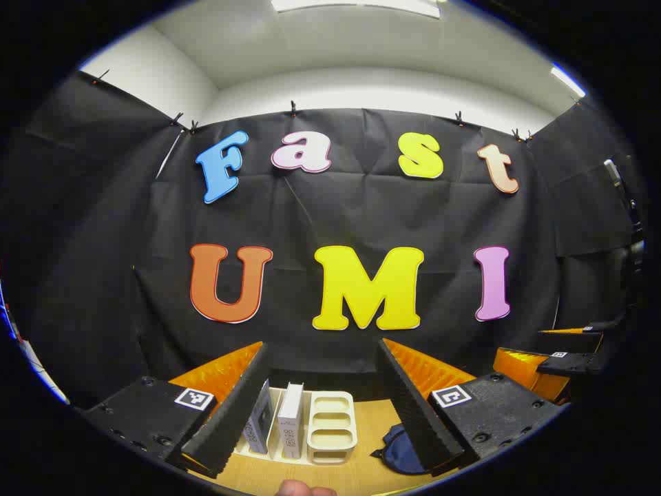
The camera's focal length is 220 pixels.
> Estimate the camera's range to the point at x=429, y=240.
62.9 cm
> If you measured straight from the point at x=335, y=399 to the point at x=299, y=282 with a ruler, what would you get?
37.6 cm
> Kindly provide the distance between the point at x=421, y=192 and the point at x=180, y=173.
91.6 cm
